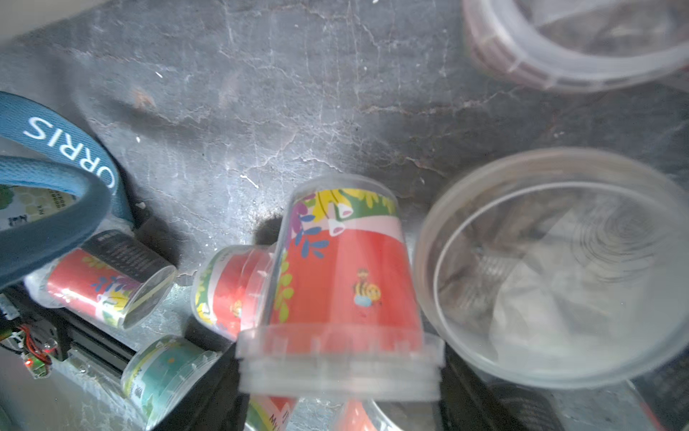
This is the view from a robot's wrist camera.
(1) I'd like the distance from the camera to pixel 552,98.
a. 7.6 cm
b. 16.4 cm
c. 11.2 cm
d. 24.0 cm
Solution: c
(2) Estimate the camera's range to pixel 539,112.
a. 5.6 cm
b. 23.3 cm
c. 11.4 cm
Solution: c
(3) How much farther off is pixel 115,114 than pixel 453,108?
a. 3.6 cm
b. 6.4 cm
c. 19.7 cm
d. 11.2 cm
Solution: b
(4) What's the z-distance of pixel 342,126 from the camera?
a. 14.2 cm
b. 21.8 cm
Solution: a
